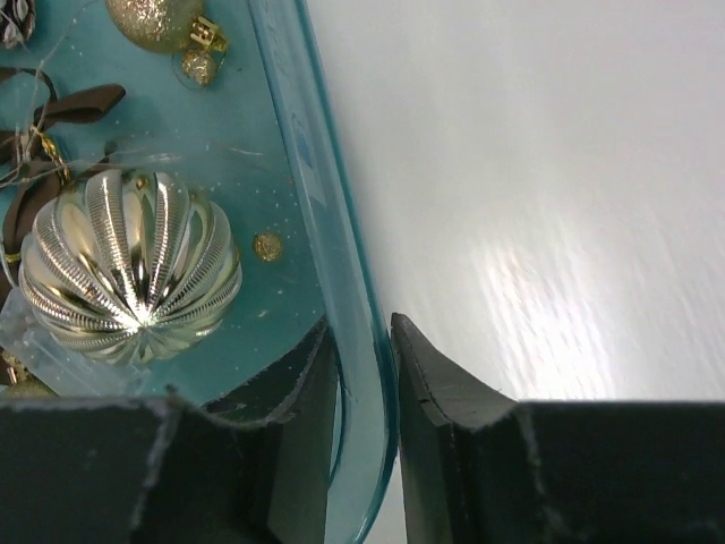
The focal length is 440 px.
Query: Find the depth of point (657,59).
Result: ~187 mm
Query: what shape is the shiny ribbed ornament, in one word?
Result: round
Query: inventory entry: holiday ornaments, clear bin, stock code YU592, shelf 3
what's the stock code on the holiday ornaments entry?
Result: the stock code is YU592.
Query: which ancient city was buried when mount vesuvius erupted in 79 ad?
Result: pompeii was buried by the eruption, along with nearby herculaneum.
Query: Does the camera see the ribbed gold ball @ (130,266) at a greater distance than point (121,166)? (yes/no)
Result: No
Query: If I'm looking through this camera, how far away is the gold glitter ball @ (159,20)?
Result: ~184 mm
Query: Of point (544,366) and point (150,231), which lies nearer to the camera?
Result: Point (150,231)
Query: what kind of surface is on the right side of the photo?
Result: a shiny white surface
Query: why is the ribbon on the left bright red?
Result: it's not red, it's dark brown
